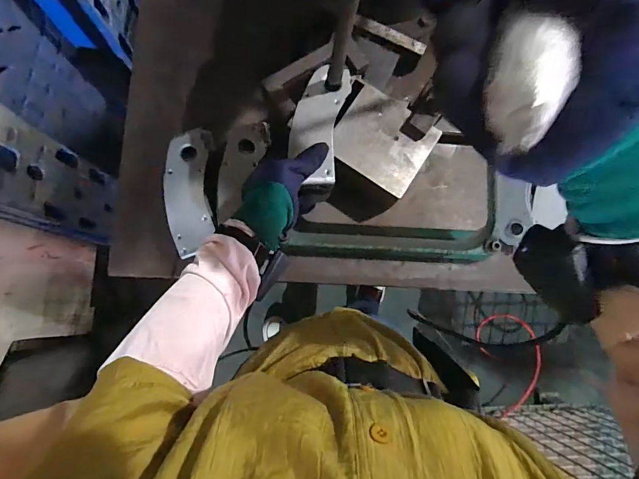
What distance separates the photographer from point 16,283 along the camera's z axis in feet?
2.820

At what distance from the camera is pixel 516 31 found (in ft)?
0.547

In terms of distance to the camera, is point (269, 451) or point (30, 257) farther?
point (30, 257)

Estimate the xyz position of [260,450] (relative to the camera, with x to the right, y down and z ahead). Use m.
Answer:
(-0.035, 0.125, 0.222)

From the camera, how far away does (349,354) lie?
0.379 metres

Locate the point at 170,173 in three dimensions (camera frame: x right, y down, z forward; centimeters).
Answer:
(-21.8, -9.6, 55.1)

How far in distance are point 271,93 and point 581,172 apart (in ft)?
1.308

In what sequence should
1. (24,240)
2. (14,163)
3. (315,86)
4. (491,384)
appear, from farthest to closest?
(491,384)
(24,240)
(14,163)
(315,86)

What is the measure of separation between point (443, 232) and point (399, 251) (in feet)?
0.246

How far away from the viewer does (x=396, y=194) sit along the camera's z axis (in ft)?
1.656

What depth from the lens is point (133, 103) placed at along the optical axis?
2.100 ft

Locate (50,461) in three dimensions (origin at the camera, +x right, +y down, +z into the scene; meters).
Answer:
(-0.169, 0.140, 0.238)

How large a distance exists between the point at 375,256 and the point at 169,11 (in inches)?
22.42

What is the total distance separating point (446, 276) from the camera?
0.653m

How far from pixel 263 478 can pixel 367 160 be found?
39.4 centimetres

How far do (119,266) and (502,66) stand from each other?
65.6cm

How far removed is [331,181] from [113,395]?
33.6 centimetres

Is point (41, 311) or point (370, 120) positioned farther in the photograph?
point (41, 311)

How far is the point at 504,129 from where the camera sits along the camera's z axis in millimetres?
176

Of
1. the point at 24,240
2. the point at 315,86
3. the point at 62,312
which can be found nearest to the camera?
the point at 315,86

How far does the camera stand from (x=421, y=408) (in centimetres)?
25.2

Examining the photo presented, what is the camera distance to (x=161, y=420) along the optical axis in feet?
0.948

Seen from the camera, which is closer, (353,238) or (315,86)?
(315,86)
